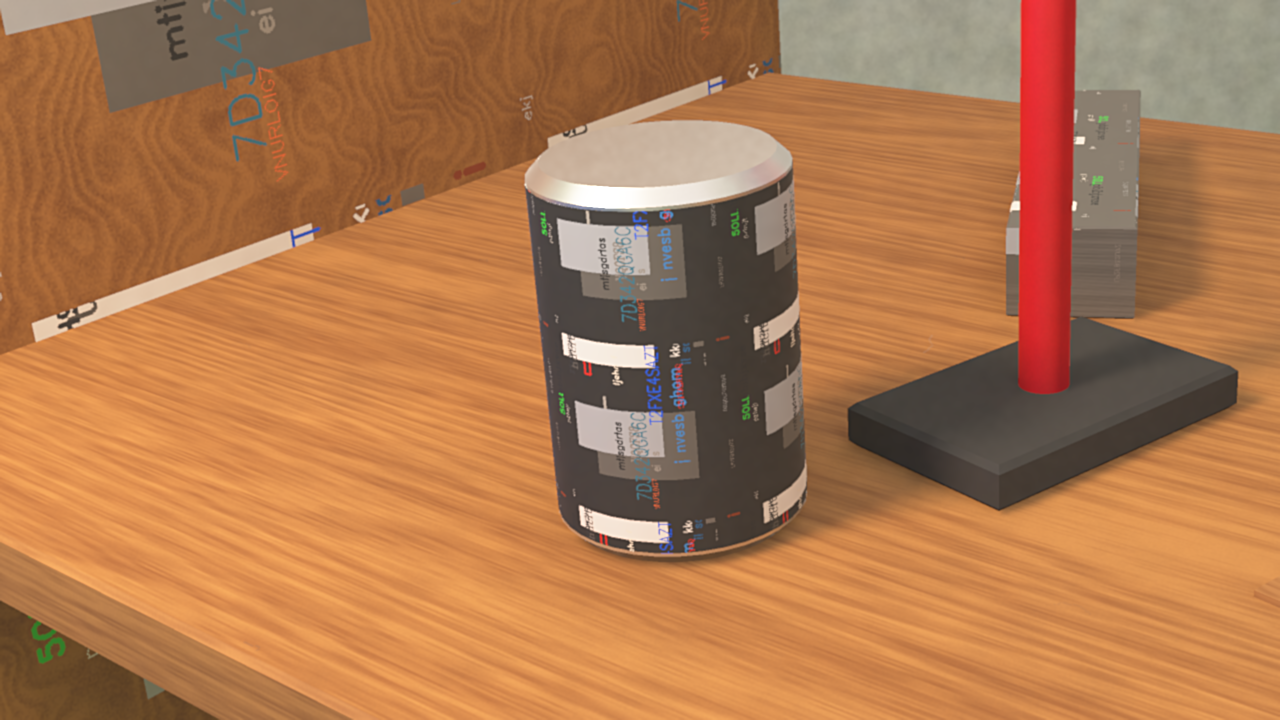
The range offset of point (807, 401) beyond the can at (670, 336) is 12.6 centimeters.
Point (226, 412) appears at a camera distance of 62.1 centimeters.
The straight-line distance between the can at (670, 336) and point (938, 469) is 10.7 centimeters.
The vector from point (688, 62) to point (807, 401) has a length of 42.0 centimeters.
